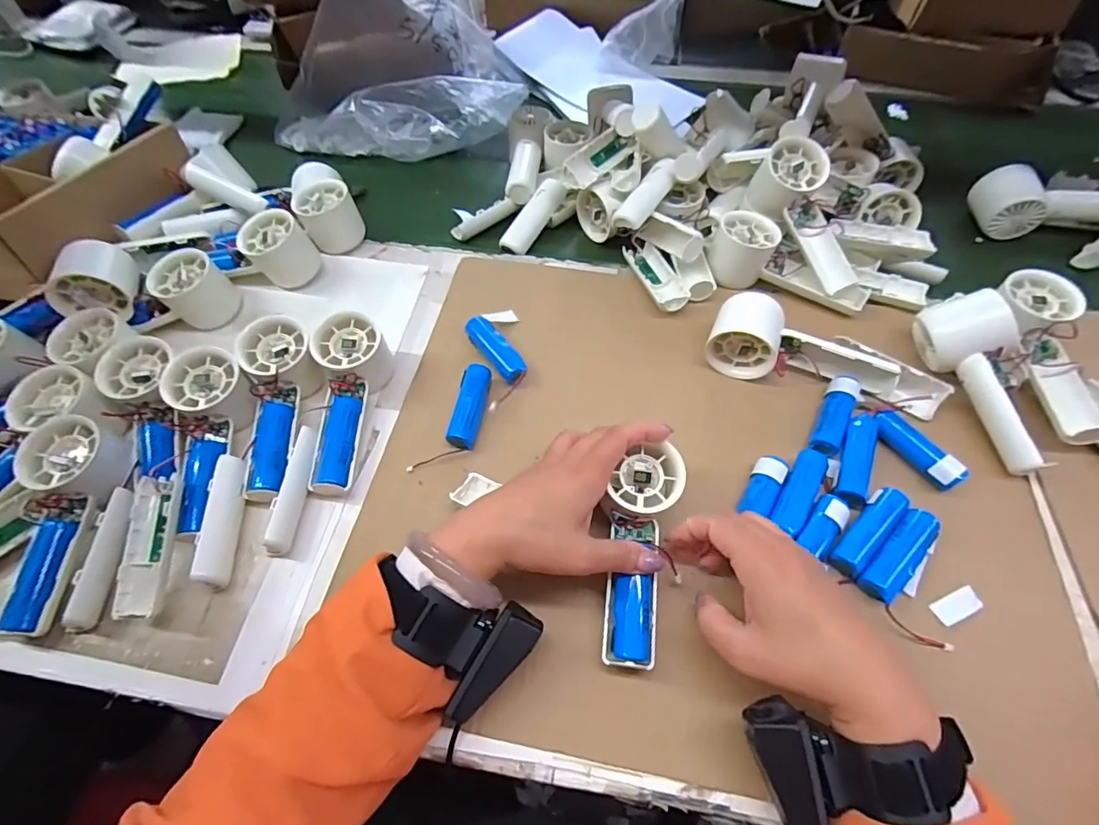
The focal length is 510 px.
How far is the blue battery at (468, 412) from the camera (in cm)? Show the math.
Endpoints: (482, 364), (458, 448)
True size ≈ 7.5 cm
Apparent size = √((482 − 458)² + (448 − 364)²) = 87 px
Distance from the camera = focal length × true size ÷ apparent size = 510 × 7.5 ÷ 87 = 44.0 cm
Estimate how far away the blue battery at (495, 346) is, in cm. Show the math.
Endpoints: (469, 319), (522, 378)
True size ≈ 7.2 cm
Apparent size = √((522 − 469)² + (378 − 319)²) = 79 px
Distance from the camera = focal length × true size ÷ apparent size = 510 × 7.2 ÷ 79 = 46.5 cm
